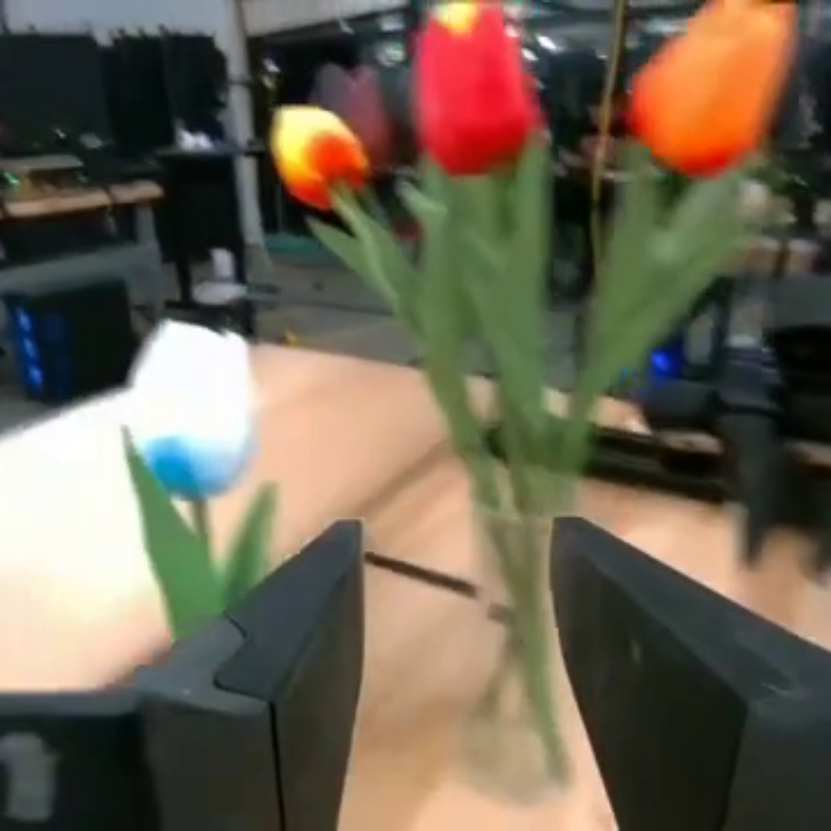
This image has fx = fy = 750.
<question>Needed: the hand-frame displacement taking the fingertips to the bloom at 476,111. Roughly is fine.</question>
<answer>1 centimeter to the right, 7 centimeters up, 14 centimeters forward.</answer>
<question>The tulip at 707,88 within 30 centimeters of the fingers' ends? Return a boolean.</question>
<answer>True</answer>
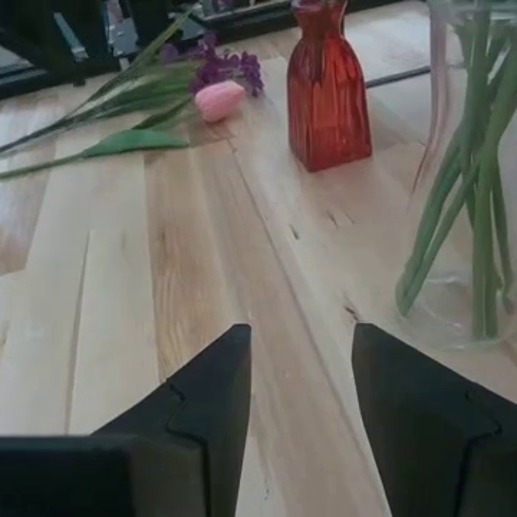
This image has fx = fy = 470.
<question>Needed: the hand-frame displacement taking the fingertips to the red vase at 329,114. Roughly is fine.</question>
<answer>4 centimeters to the right, 4 centimeters up, 25 centimeters forward.</answer>
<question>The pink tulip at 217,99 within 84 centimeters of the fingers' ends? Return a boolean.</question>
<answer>True</answer>
